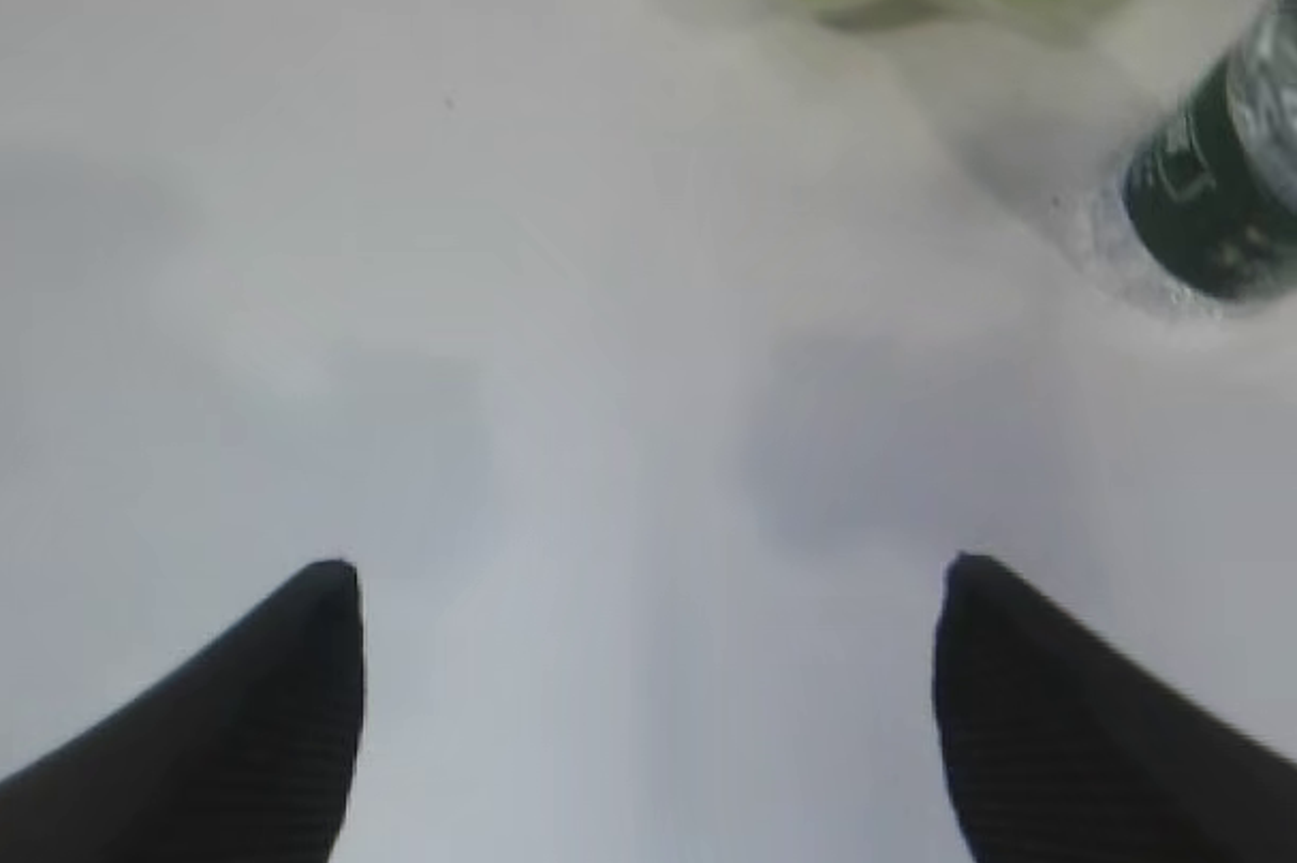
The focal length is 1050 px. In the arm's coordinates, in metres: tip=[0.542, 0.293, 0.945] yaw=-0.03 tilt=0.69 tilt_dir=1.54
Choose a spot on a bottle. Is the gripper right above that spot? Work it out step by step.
Bottle: pixel (1240, 176)
Going straight down, the gripper lands at: (639, 673)
Error right in the image ≈ 0.137 m
Error up in the image ≈ 0.108 m
Image right, in the arm's axes = (cos(yaw), sin(yaw)) = (cos(-0.03), sin(-0.03)) = (1.000, -0.030)
Image up, in the arm's axes = (-sin(yaw), cos(yaw)) = (0.030, 1.000)
Move = error right · image right + error up · image up = 0.137 · (1.000, -0.030) + 0.108 · (0.030, 1.000) = (0.140, 0.104) m
New position = tip + move = (0.542, 0.293) + (0.140, 0.104) = (0.682, 0.397) m
Length of the move = √(0.140² + 0.104²) = 0.174 m
Lined up (within 0.02 m)? 0.174 ≥ 0.02, so no
